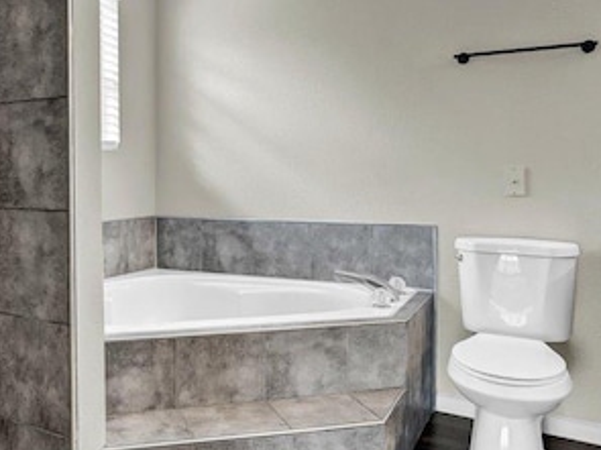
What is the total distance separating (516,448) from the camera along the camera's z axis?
2.44 meters

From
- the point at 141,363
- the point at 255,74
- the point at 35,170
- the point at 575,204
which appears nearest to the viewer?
the point at 35,170

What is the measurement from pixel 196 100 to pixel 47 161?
186 cm

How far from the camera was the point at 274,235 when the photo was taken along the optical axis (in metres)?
3.37

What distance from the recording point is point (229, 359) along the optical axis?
7.73ft

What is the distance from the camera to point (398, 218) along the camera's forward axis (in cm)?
316

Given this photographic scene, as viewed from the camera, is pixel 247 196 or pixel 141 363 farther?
pixel 247 196

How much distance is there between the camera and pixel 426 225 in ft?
10.2

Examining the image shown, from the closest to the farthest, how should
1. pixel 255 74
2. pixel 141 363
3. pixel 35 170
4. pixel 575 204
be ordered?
pixel 35 170 → pixel 141 363 → pixel 575 204 → pixel 255 74

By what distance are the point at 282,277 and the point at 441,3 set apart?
1.52m

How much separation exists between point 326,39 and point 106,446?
2.18 metres

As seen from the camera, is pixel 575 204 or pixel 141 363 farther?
pixel 575 204

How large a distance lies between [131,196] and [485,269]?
182cm

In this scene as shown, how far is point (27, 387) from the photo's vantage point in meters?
1.83

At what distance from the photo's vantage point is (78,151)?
1731 millimetres

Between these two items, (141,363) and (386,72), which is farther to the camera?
(386,72)

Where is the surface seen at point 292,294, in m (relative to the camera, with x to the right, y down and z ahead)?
(-0.06, 0.33, 3.14)

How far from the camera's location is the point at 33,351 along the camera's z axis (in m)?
1.81

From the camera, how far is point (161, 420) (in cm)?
217

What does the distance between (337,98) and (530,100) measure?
0.85m

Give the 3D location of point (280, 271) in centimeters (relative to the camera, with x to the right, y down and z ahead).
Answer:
(-12, 24, 337)

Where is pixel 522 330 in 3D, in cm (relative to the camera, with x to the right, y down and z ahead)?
(84, 40, 276)

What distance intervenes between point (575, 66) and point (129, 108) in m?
2.12
